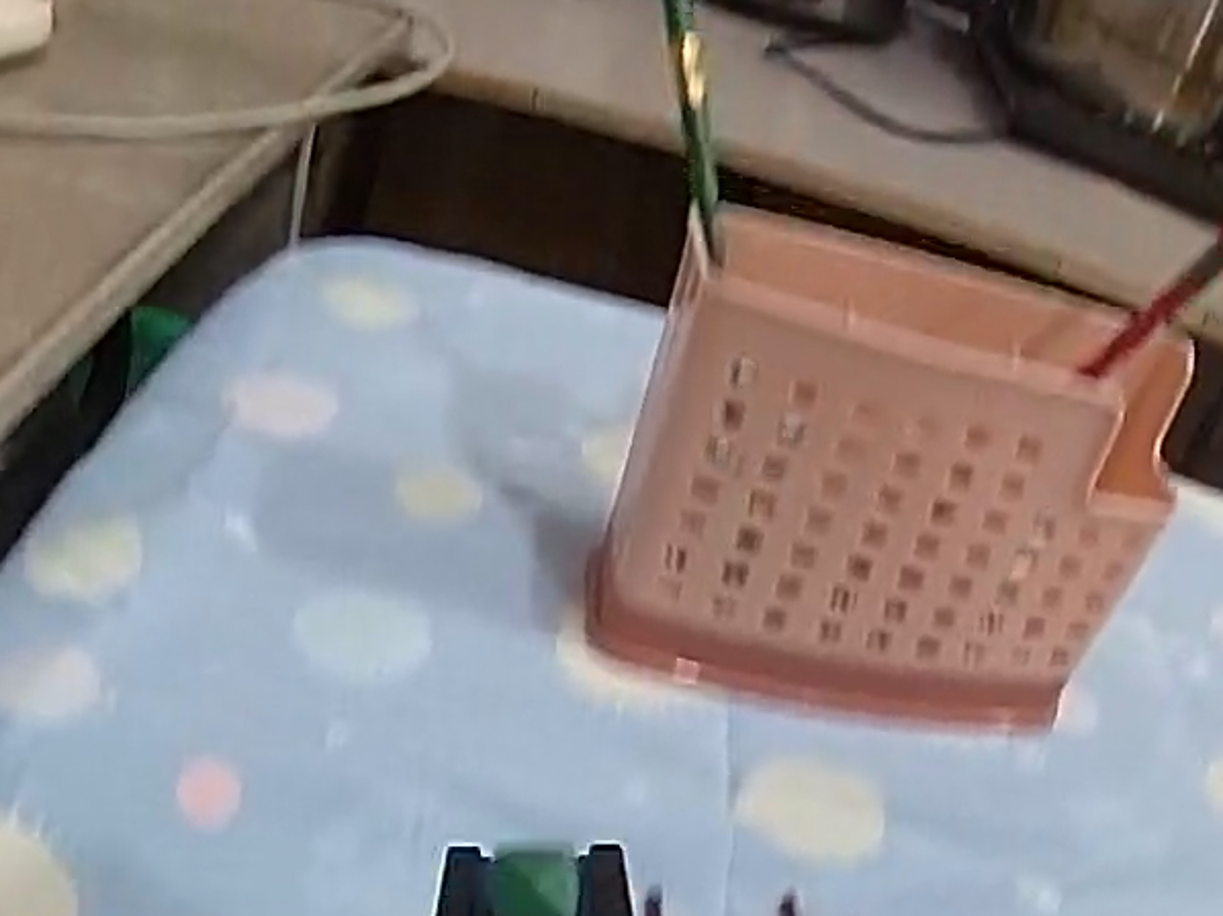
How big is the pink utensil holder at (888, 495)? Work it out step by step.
Real span ≈ 15.8 cm
Edges: (837, 707), (955, 265)
Span in the image = √((955 − 837)² + (707 − 265)²) = 457 px
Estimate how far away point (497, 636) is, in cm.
42.9
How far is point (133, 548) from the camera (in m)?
0.422
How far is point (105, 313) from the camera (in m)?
0.436
